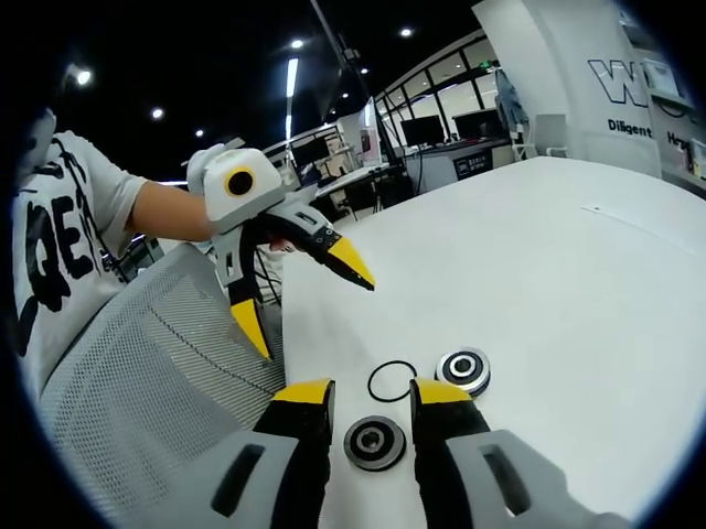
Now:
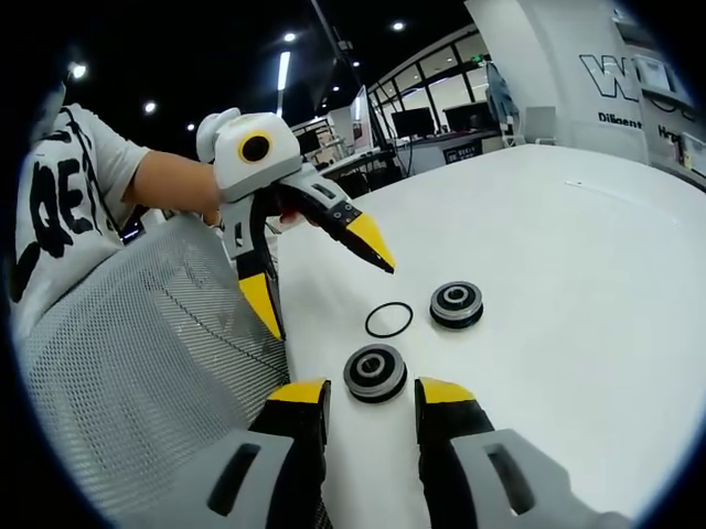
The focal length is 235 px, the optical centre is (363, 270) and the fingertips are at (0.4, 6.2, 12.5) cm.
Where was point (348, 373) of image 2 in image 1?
[348, 445]
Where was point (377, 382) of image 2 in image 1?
[379, 457]
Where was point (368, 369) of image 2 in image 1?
[369, 445]
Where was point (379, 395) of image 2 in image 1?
[382, 467]
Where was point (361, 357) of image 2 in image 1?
[360, 430]
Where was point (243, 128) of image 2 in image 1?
[228, 164]
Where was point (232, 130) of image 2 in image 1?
[218, 166]
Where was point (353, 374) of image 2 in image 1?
[354, 448]
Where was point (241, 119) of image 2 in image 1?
[226, 155]
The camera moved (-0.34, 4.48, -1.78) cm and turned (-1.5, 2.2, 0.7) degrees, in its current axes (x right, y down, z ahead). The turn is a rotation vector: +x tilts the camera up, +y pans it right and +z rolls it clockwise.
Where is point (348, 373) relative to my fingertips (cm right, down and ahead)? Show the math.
Same point in image 1: (348, 445)
Lens distortion: too large to triangulate
Depth ≈ 14.8 cm
Right of the camera ≈ -1.0 cm
Down from the camera ≈ 7.0 cm
Offset = (right, down, depth) - fingertips = (-1.0, 7.0, 14.8) - (0.4, 6.2, 12.5) = (-1.4, 0.8, 2.3) cm
If I closed now, would that point be between the fingertips? no
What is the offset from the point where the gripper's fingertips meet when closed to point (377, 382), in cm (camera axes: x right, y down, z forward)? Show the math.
Same point in image 1: (379, 457)
Lens distortion: too large to triangulate
Depth ≈ 13.3 cm
Right of the camera ≈ 0.9 cm
Down from the camera ≈ 7.0 cm
Offset = (right, down, depth) - fingertips = (0.9, 7.0, 13.3) - (0.4, 6.2, 12.5) = (0.5, 0.8, 0.8) cm
If I closed now, would that point be between the fingertips? maybe
